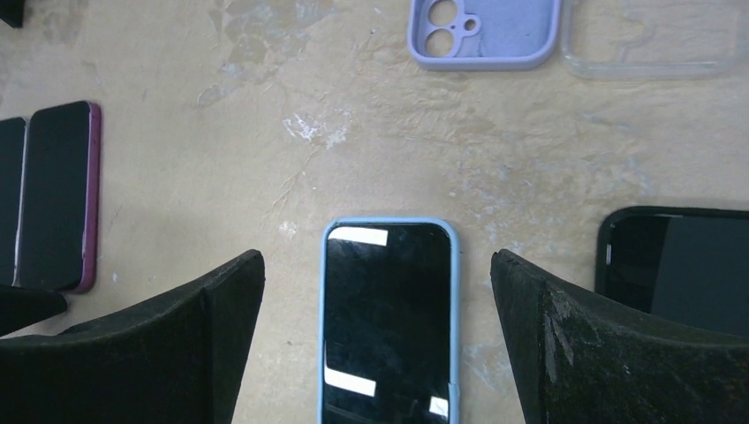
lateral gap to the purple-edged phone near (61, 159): Left 10in
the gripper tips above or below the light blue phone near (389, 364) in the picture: Above
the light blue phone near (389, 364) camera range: 8in
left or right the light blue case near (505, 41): Right
